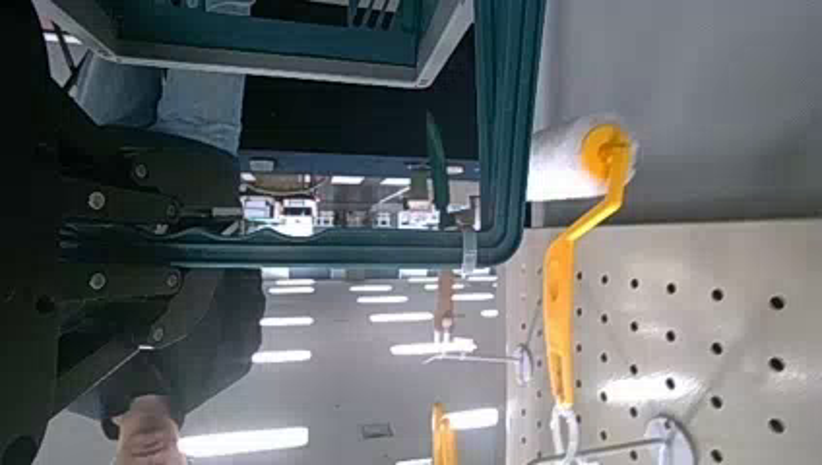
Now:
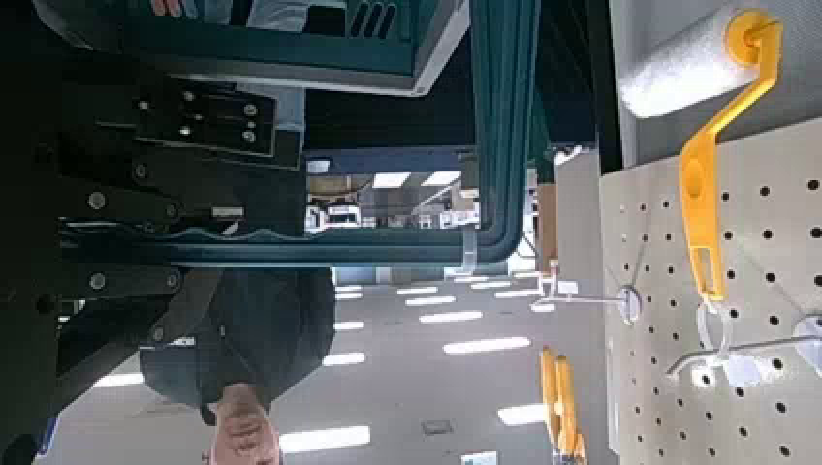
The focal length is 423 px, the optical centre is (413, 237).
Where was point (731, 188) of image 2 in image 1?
[611, 272]
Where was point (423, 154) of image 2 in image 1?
[373, 162]
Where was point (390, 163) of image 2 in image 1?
[340, 168]
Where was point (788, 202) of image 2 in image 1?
[652, 300]
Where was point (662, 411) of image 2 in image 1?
out of view
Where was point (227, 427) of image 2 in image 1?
[130, 445]
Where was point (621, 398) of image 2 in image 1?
[513, 454]
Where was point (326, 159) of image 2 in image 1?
[270, 160]
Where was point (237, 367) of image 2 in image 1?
[149, 377]
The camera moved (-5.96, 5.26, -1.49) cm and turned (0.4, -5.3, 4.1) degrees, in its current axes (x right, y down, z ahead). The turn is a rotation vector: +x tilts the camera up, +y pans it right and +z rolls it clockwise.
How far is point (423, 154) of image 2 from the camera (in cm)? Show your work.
In image 1: (373, 162)
Lens distortion: small
Without the rotation = (373, 162) rotated by (-0.4, 5.3, -4.1) degrees = (407, 167)
Shift in x = 407 - 423 = -16 px
Pixels from centre = 407 - 413 = -6 px
Depth = (focal length × move right - pixels from centre × move ahead) / shift = (423 × (-5.96) - (-6) × (-1.49)) / (-16) = (-2521.08 - 8.94) / (-16) = -2530.02 / (-16) = 158.1 cm
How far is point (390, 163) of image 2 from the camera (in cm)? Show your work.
In image 1: (340, 168)
Lens distortion: small
Without the rotation = (340, 168) rotated by (-0.4, 5.3, -4.1) degrees = (375, 176)
Shift in x = 375 - 390 = -15 px
Pixels from centre = 375 - 413 = -38 px
Depth = (focal length × move right - pixels from centre × move ahead) / shift = (423 × (-5.96) - (-38) × (-1.49)) / (-15) = (-2521.08 - 56.62) / (-15) = -2577.7 / (-15) = 171.8 cm
